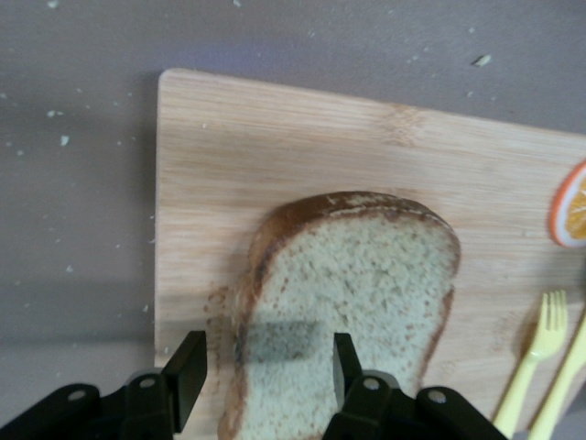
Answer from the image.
> What do the fingertips have to move, sideways, up/down and forward/back, to reach the wooden cutting board at x=276, y=137, in m? Format: JSON Count right and up and forward as positive.
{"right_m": 0.003, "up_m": 0.095, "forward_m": -0.012}
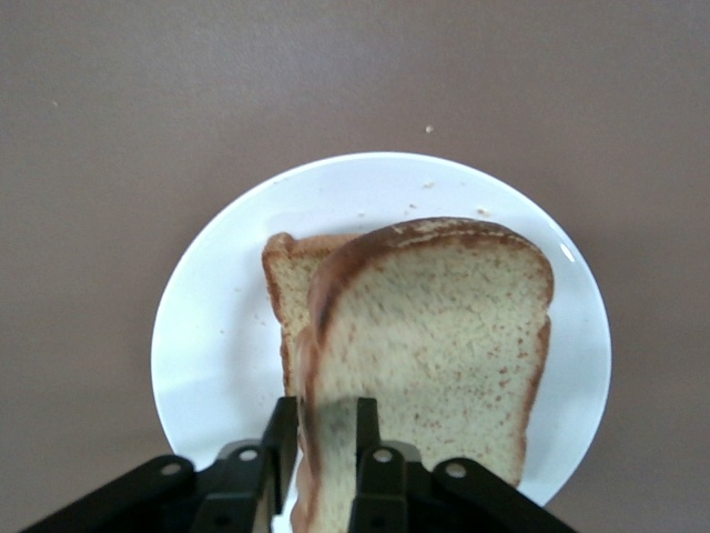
> What do the fingertips have to move, sideways, up/down and forward/back, to reach the white plate at x=222, y=312, in m? Format: JSON Count right and up and forward as positive.
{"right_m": -0.052, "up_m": 0.034, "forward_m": 0.043}
